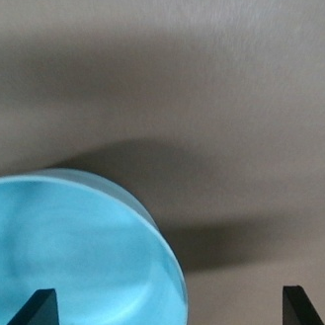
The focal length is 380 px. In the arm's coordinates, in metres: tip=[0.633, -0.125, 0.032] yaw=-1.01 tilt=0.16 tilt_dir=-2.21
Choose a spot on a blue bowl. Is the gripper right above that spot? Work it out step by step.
Blue bowl: at (6, 274)
Spot straight below the gripper: (170, 271)
Offset right in the image ≈ -0.085 m
Offset up in the image ≈ -0.010 m
Image right, in the arm's axes = (cos(yaw), sin(yaw)) = (cos(-1.01), sin(-1.01)) = (0.532, -0.847)
Image up, in the arm's axes = (-sin(yaw), cos(yaw)) = (0.847, 0.532)
Move = offset right × image right + offset up × image up = -0.085 × (0.532, -0.847) + (-0.010) × (0.847, 0.532) = (-0.054, 0.067) m
Goal = tip + move = (0.633, -0.125) + (-0.054, 0.067) = (0.579, -0.058) m
Length of the move = √((-0.054)² + 0.067²) = 0.086 m
Lined up (within 0.02 m)? 0.086 ≥ 0.02, so no
